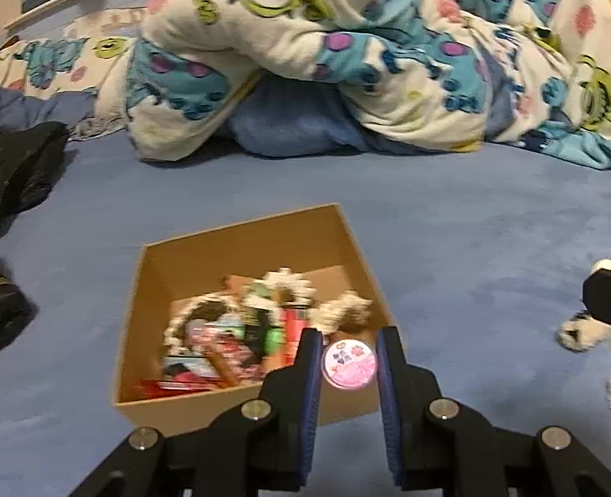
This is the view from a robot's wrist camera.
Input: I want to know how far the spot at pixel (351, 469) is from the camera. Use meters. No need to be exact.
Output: The depth is 0.23 meters.
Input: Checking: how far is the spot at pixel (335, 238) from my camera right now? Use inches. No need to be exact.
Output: I'd say 15 inches.
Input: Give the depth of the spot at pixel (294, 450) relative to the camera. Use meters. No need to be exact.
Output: It's 0.07 meters away.
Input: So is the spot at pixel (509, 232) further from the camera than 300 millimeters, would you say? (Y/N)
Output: Y.
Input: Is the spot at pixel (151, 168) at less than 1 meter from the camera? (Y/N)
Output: Y.
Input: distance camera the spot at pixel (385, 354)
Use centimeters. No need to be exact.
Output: The camera is 10 centimeters from the spot at pixel (385, 354).
